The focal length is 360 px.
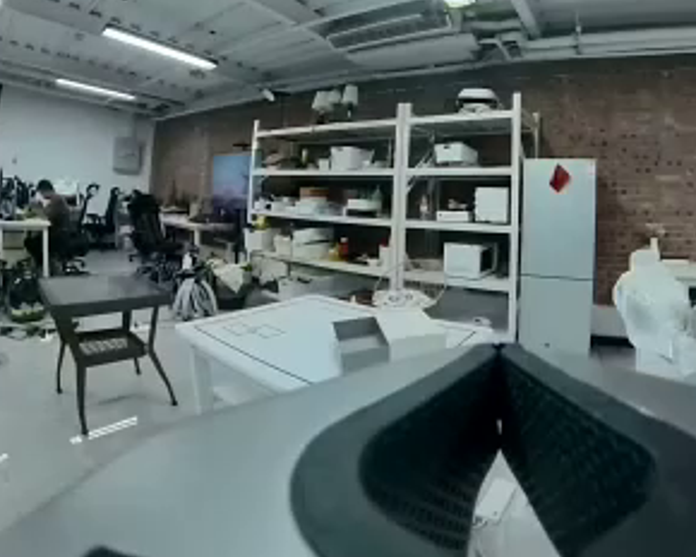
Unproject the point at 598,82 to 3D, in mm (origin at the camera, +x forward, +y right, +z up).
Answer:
(2152, 1974, 1553)

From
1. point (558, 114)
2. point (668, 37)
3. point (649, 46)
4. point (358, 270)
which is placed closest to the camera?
point (668, 37)

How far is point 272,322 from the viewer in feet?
4.18

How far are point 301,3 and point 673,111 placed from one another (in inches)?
132.17

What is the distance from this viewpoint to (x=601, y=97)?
7.115ft

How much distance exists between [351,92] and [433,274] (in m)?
1.82

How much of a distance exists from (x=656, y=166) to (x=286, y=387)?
290.0 cm

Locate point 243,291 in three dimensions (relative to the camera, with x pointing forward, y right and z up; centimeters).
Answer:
(400.2, -106.5, -15.1)

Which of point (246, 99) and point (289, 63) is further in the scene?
point (246, 99)

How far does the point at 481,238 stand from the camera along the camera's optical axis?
2.98m

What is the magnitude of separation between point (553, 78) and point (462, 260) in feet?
5.88

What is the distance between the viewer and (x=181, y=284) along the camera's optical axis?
3.70m

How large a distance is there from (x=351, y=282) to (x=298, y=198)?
1143 millimetres

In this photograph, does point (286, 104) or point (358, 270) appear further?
point (286, 104)

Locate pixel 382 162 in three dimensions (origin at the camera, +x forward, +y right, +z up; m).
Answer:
(3.325, 0.288, 1.075)

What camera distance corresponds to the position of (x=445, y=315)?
10.006 ft

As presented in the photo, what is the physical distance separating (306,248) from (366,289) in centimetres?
71.2

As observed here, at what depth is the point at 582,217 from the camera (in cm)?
201.9

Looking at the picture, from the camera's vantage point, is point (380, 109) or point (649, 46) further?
point (380, 109)

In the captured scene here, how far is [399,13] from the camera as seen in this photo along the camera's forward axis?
2.44 m

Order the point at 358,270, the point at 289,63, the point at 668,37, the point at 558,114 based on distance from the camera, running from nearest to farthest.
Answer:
the point at 668,37
the point at 558,114
the point at 358,270
the point at 289,63

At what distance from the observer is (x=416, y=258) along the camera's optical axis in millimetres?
3494

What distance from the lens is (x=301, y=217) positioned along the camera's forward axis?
3.63 meters
